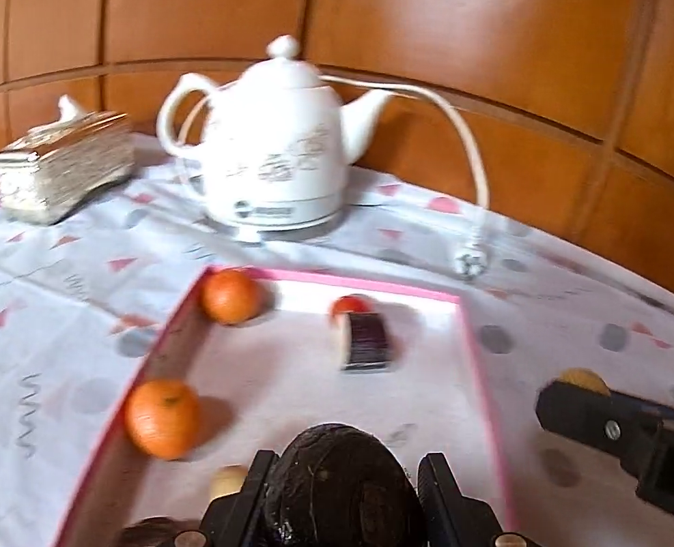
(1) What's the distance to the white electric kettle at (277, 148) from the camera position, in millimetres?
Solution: 358 millimetres
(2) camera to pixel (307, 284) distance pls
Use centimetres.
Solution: 29.9 centimetres
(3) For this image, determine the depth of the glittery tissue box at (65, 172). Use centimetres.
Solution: 41.3 centimetres
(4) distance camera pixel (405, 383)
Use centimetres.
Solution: 25.1 centimetres
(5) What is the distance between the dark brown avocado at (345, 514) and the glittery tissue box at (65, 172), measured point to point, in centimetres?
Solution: 49.6 centimetres
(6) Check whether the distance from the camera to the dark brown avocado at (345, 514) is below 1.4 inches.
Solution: no
